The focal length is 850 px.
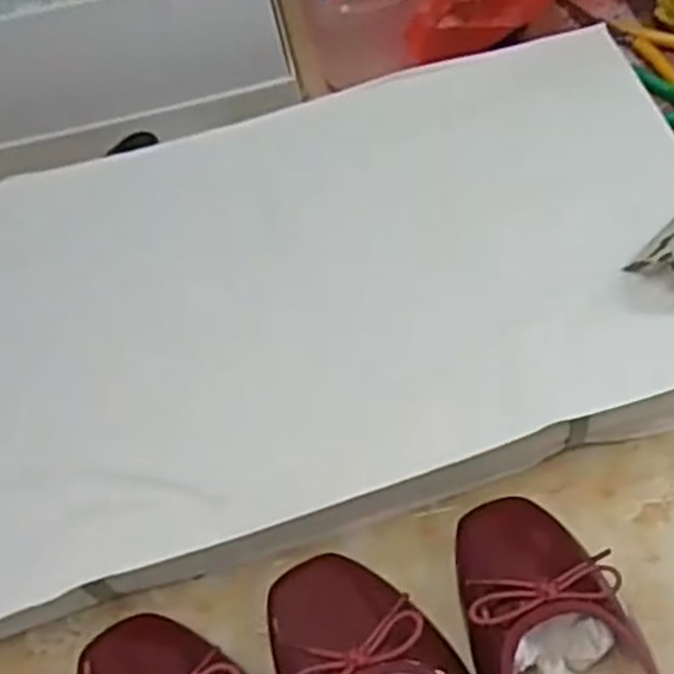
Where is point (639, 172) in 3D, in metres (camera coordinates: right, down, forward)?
(0.176, -0.095, 0.482)

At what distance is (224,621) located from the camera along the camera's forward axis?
455mm

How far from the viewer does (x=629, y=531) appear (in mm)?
435

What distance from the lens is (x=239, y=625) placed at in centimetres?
45.3

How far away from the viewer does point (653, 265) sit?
45.2 centimetres

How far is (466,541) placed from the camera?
1.403 ft

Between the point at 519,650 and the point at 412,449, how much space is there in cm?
13.3

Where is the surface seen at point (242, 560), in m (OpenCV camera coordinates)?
(-0.050, 0.123, 0.463)

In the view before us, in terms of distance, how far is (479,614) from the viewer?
384mm

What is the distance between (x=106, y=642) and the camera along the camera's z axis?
0.423 metres

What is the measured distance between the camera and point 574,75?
526mm

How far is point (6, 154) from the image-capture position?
0.622 meters

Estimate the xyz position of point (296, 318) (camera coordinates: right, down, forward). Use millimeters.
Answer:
(-21, -9, 512)
